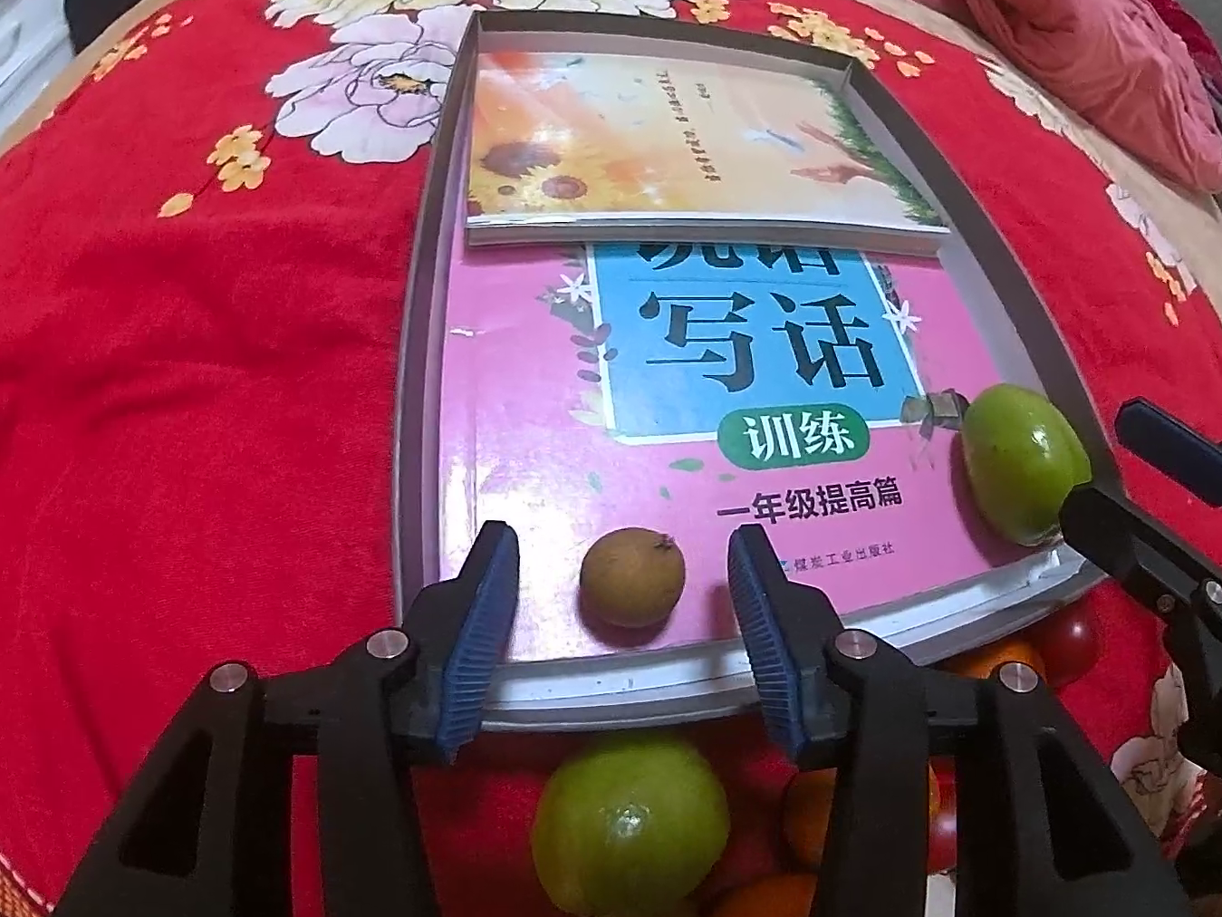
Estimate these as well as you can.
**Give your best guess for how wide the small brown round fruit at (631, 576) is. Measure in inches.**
0.9 inches

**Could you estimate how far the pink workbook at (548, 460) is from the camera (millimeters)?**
148 millimeters

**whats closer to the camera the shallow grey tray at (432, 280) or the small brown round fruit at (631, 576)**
the small brown round fruit

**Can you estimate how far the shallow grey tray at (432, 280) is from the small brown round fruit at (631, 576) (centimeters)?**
10.0 centimeters

